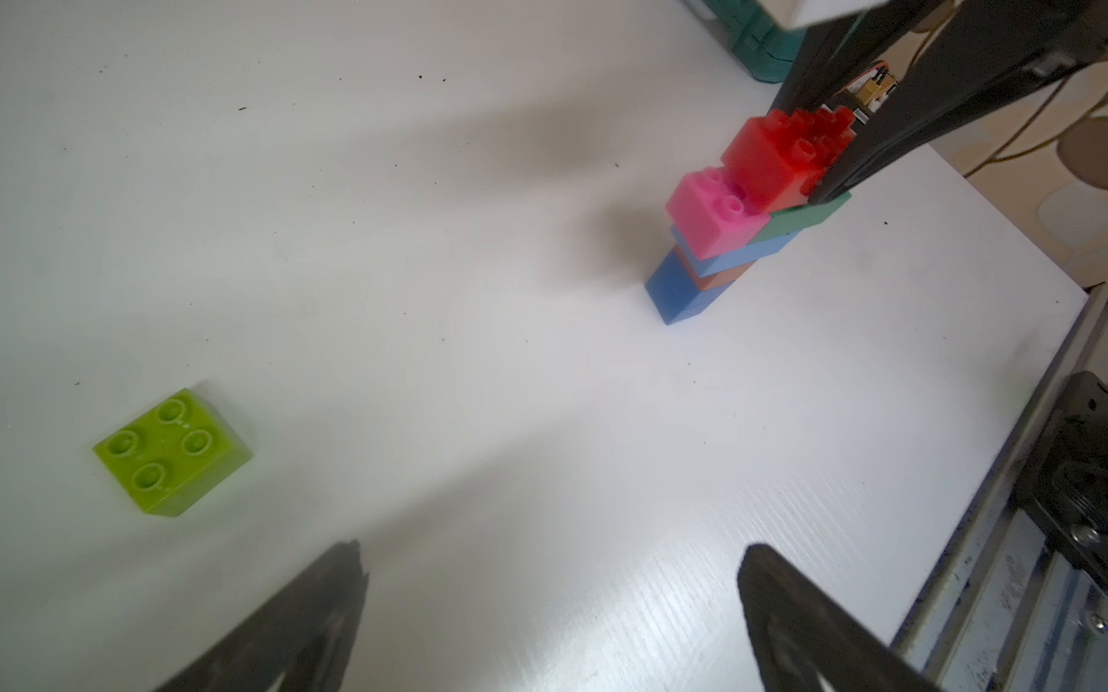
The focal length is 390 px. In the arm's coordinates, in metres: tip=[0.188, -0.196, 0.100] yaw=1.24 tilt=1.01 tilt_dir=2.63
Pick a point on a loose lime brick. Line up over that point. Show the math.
Loose lime brick: at (174, 451)
Spot straight below the gripper: (499, 568)
Offset right in the picture ≈ -0.127 m
Offset up in the picture ≈ 0.036 m
Picture right, in the arm's axes = (cos(yaw), sin(yaw)) = (cos(1.24), sin(1.24)) = (0.325, 0.946)
Picture up, in the arm's axes = (-sin(yaw), cos(yaw)) = (-0.946, 0.325)
Move = offset right * picture right + offset up * picture up = -0.127 * (0.325, 0.946) + 0.036 * (-0.946, 0.325) = (-0.075, -0.108) m
Target = tip + move = (0.188, -0.196) + (-0.075, -0.108) = (0.113, -0.304) m
Distance to move = sqrt((-0.075)^2 + (-0.108)^2) = 0.131 m
Lined up to begin with (within 0.02 m)? 0.131 >= 0.02, so no
